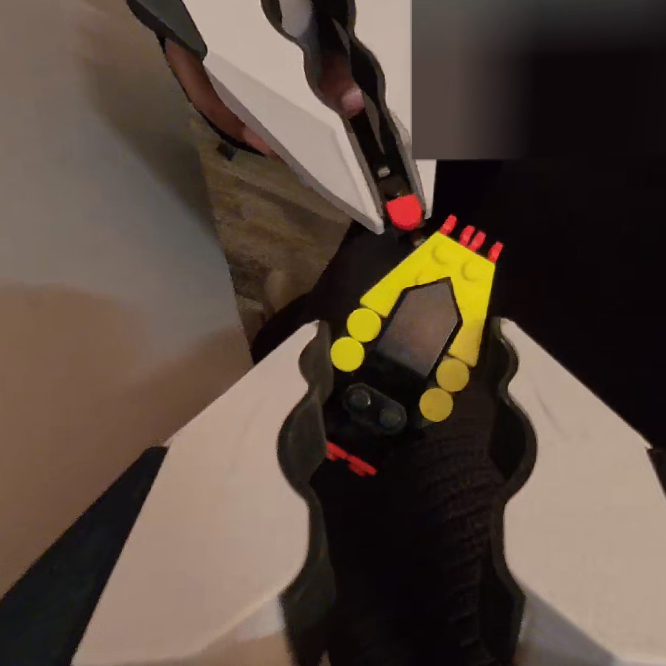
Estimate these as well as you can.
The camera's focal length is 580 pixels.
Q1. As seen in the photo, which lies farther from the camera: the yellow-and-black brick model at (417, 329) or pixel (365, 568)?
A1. pixel (365, 568)

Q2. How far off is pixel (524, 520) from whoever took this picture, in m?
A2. roughly 0.075m

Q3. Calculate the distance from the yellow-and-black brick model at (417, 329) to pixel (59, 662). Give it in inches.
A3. roughly 3.6in

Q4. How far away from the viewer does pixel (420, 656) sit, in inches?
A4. roughly 6.6in

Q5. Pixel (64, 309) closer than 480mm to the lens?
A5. yes

